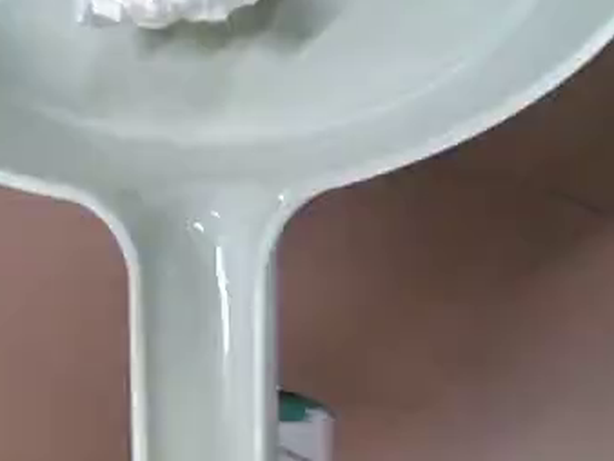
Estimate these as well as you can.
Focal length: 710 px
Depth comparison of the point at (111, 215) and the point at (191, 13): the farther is the point at (191, 13).
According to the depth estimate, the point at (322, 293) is 0.27 metres from the camera.
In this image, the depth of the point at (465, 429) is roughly 0.29 metres.
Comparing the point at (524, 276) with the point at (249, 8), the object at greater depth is the point at (524, 276).
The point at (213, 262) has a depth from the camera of 0.15 metres.
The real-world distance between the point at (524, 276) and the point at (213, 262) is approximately 0.16 metres.
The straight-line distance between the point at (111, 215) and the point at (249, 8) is 0.09 metres.
